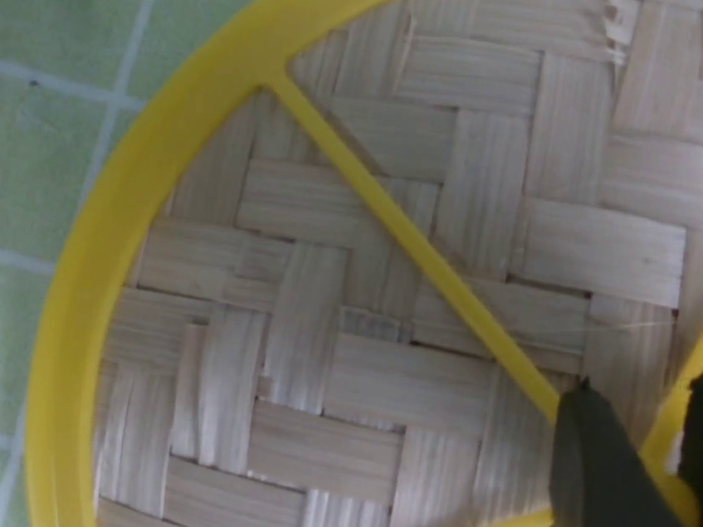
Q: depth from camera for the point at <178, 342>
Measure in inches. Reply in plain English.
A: The range from the camera to the point at <178, 342> is 6.4 inches.
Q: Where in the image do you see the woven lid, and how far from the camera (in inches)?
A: <319, 369>, 6.3 inches
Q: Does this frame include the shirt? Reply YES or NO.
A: NO.
